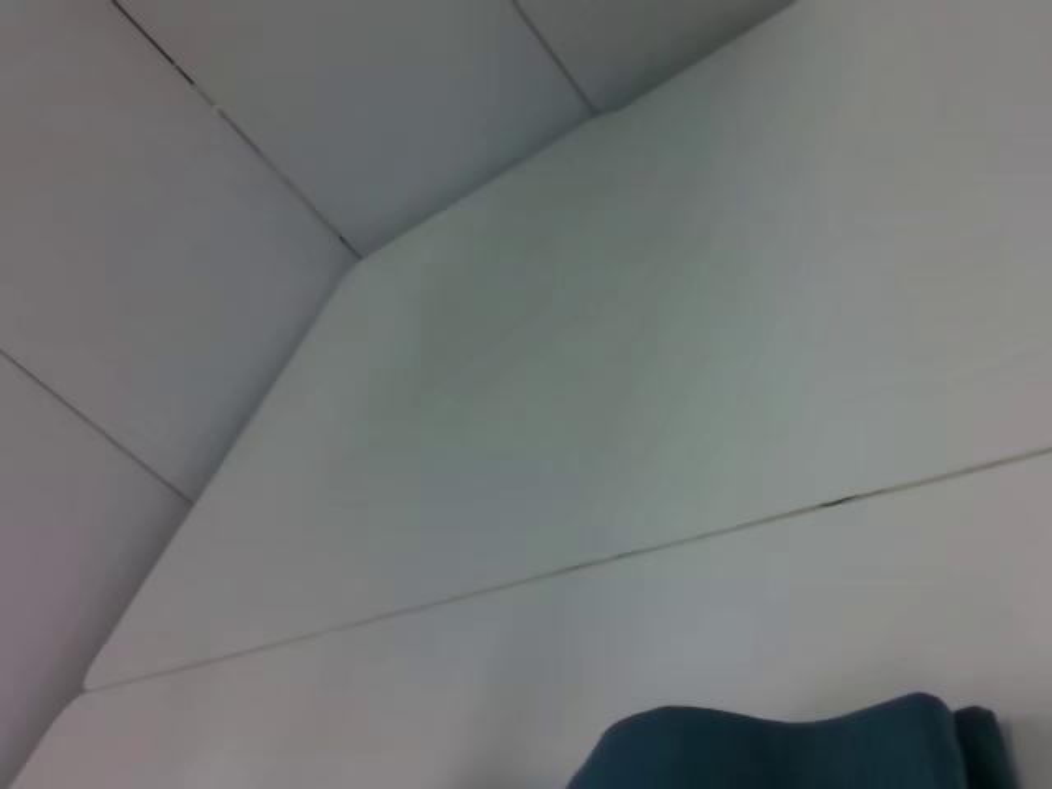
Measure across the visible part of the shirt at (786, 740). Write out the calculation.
True size ≈ 11.8 cm
Edges: (600, 740), (1005, 740)
Apparent size = 1005 − 600 = 405 px
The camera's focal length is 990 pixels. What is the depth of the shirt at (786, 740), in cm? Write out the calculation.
Depth = focal length × true size ÷ apparent size = 990 × 11.8 ÷ 405 = 28.8 cm
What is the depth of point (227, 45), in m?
1.029
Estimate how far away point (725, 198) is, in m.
0.671
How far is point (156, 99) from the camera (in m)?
1.047
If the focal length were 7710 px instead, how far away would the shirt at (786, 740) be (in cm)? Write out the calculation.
Depth = focal length × true size ÷ apparent size = 7710 × 11.8 ÷ 405 = 224.6 cm
